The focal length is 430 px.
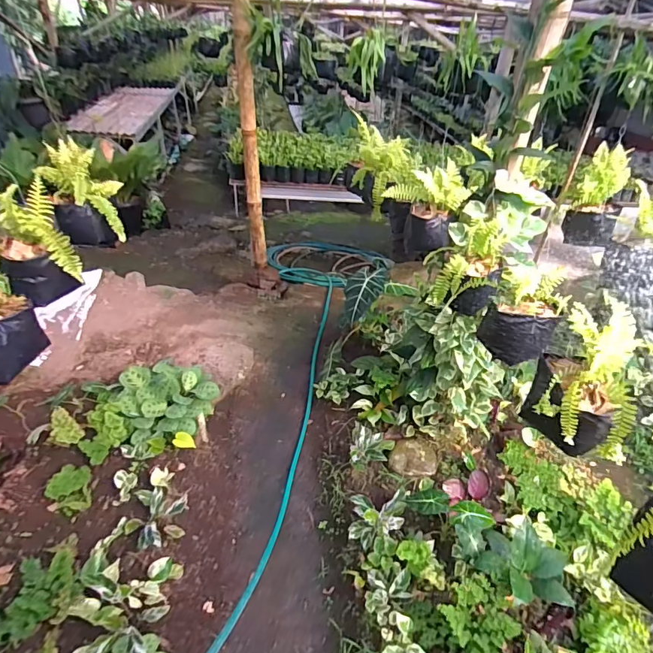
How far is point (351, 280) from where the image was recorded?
201.4cm

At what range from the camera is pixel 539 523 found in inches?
51.44

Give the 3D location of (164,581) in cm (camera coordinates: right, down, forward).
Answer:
(-44.4, 70.9, 121.3)

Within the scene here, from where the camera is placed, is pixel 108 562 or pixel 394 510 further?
pixel 394 510

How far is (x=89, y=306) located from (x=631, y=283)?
2377mm

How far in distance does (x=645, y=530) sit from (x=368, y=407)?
50.35 inches

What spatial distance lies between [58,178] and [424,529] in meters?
1.509

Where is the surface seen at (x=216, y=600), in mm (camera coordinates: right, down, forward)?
(-322, 811, 1276)

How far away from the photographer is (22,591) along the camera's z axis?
108.2cm

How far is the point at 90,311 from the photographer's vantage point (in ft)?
7.495

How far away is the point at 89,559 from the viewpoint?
46.87 inches

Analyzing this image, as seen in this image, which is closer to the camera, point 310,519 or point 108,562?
point 108,562

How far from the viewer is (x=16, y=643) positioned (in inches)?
41.37

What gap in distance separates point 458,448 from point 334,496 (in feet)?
1.703

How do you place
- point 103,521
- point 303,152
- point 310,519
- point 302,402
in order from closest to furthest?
point 103,521 → point 310,519 → point 302,402 → point 303,152

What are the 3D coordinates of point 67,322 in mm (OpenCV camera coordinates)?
(-1236, -14, 2169)

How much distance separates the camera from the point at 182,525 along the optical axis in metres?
1.390

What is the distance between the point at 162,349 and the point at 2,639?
119.5 cm

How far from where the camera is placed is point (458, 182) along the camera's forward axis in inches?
47.35

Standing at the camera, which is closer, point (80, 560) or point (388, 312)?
point (80, 560)

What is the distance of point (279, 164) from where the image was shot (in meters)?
2.583

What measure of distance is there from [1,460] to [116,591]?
668mm

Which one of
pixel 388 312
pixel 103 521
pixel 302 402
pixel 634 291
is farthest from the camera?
pixel 388 312
